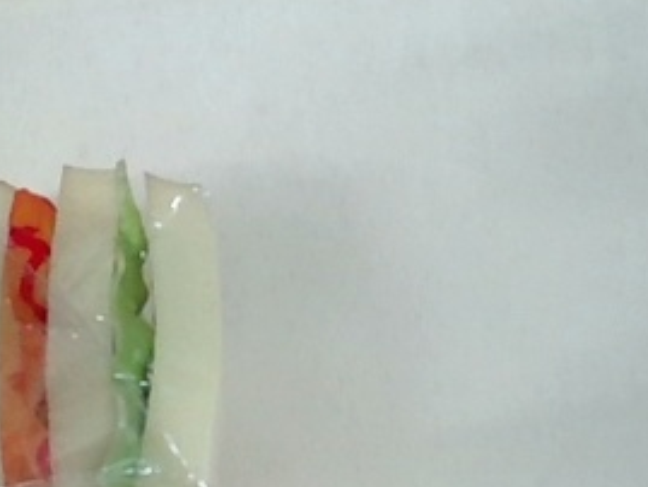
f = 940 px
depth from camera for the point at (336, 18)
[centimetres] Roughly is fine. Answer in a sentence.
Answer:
From where the picture was taken, the point at (336, 18) is about 24 centimetres away.
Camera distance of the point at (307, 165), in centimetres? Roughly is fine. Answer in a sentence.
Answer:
Seen from the camera, the point at (307, 165) lies at a depth of 24 centimetres.
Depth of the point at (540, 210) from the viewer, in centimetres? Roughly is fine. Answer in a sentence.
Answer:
Along the camera's viewing axis, the point at (540, 210) is 26 centimetres out.
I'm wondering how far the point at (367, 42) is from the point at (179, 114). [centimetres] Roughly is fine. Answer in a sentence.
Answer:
The distance from the point at (179, 114) to the point at (367, 42) is 5 centimetres.
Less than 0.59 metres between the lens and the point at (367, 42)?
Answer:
yes
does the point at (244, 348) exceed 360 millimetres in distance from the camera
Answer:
no
